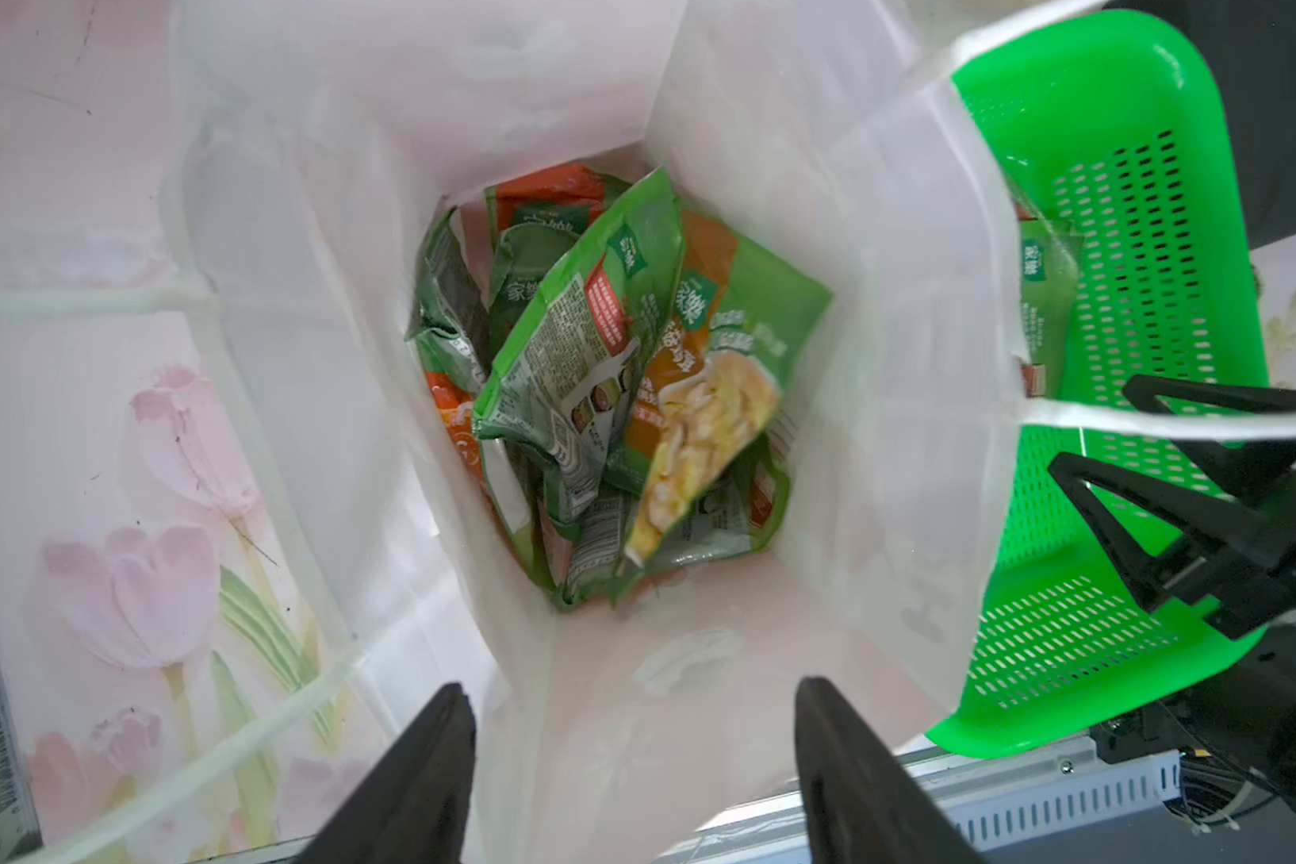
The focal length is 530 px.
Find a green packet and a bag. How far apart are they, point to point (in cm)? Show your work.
Green packet: at (557, 395), depth ≈ 25.7 cm
Bag: at (367, 94), depth ≈ 17.1 cm
Difference across the image ≈ 10.1 cm
Depth difference = 25.7 - 17.1 = 8.6 cm
Straight-line distance = √(difference across the image² + depth difference²) = √(10.1² + 8.6²) = 13.3 cm
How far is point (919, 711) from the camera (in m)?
0.128
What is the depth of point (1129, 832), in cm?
44.2
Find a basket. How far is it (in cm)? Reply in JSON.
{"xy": [1091, 101], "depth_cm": 33.5}
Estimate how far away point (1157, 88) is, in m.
0.314
